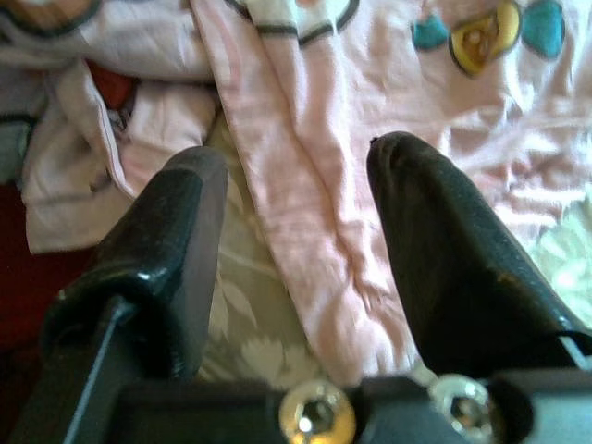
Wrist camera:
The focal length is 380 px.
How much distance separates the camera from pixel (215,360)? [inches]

12in

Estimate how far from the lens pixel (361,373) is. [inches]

9in

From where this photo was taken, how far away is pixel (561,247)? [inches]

11in

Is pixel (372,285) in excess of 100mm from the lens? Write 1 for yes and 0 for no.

1

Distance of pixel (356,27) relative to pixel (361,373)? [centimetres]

29cm

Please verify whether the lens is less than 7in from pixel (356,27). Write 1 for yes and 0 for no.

0

